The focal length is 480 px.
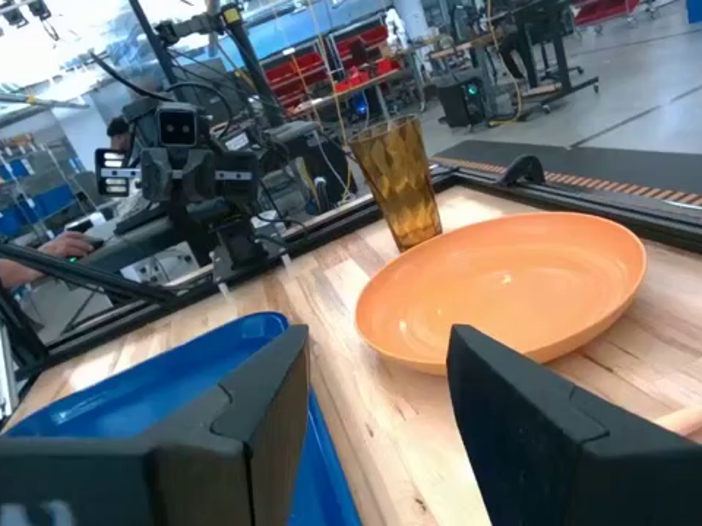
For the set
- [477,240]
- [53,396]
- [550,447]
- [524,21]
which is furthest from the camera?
[524,21]

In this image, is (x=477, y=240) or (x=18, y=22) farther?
(x=18, y=22)

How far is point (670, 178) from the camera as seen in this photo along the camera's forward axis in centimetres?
280.8

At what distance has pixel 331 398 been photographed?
0.403 m

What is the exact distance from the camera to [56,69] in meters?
4.182

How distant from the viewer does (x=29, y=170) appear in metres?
4.138

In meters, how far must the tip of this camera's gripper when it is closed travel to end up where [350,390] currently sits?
0.306

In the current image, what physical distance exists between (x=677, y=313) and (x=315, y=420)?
276 millimetres

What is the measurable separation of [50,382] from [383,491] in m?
0.595

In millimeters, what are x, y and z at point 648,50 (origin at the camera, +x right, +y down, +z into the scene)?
(3236, -2318, 5296)

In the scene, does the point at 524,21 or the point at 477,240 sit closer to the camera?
the point at 477,240

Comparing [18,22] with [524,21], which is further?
[524,21]

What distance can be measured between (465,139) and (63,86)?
3.931 m

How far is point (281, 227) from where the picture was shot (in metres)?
0.890

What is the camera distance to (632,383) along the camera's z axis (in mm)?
308

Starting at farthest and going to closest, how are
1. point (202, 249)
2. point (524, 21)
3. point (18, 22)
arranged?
point (524, 21), point (18, 22), point (202, 249)

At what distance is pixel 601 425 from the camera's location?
63mm

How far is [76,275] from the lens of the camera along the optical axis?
2.220 feet

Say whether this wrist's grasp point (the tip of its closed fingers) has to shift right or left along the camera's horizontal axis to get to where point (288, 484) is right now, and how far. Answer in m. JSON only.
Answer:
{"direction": "left", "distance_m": 0.018}

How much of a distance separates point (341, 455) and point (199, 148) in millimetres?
408

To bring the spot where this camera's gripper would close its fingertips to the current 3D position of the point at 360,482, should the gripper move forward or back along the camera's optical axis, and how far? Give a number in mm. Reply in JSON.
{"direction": "forward", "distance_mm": 202}

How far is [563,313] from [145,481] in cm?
40.7

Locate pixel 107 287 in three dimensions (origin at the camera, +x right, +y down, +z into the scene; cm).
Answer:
(-36.2, 3.6, 69.4)

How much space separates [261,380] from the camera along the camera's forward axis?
7.7cm

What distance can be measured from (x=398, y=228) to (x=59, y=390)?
51.1 cm

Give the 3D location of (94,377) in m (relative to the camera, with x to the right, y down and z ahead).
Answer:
(-0.350, 0.156, 0.634)

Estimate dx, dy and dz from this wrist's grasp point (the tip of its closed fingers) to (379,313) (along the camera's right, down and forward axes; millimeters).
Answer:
(21, 30, 364)
